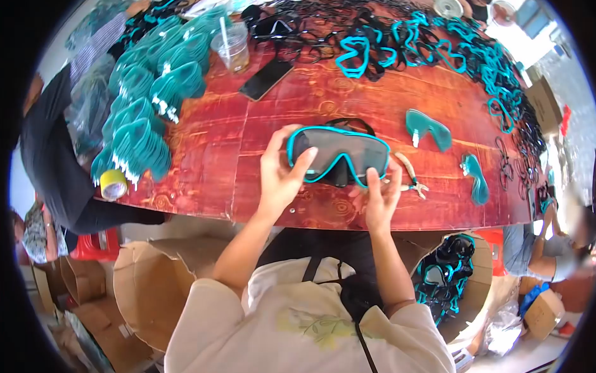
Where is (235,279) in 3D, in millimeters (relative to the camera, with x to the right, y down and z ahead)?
(-121, 176, 328)

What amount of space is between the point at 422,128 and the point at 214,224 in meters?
1.099

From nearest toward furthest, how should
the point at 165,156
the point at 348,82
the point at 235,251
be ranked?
the point at 235,251 < the point at 165,156 < the point at 348,82

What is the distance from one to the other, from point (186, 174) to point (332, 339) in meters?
0.457

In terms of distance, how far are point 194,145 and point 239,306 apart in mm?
383

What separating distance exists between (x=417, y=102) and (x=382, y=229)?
41.2 centimetres

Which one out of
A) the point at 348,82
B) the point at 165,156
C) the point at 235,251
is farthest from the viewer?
the point at 348,82

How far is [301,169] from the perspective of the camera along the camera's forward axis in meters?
0.272

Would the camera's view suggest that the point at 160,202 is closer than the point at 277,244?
Yes

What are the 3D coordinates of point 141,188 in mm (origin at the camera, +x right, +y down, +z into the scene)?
(-445, 1, 418)

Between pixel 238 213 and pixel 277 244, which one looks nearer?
pixel 238 213

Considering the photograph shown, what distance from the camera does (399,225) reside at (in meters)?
0.393

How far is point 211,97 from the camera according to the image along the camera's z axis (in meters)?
0.461

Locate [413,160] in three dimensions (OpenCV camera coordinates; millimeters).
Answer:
(286, -67, 421)

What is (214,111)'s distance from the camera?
454 mm

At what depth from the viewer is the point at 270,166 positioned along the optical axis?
10.80 inches

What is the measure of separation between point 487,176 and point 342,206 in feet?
1.677

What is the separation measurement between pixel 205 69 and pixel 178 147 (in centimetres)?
23.7

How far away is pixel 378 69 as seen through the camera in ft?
1.488

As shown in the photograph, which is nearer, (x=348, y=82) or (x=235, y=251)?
(x=235, y=251)

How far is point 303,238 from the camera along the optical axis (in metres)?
0.539

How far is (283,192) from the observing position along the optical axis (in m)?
0.273

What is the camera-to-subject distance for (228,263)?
309mm
